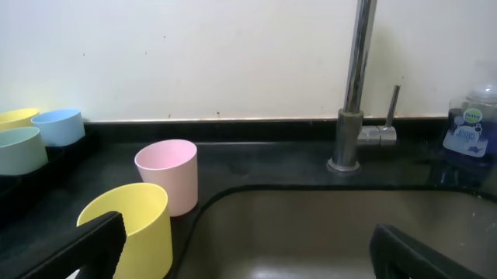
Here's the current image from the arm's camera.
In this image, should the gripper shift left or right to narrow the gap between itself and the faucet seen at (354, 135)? right
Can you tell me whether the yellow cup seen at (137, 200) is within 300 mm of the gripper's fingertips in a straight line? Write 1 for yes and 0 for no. 1
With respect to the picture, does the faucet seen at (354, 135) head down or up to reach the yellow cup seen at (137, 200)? down
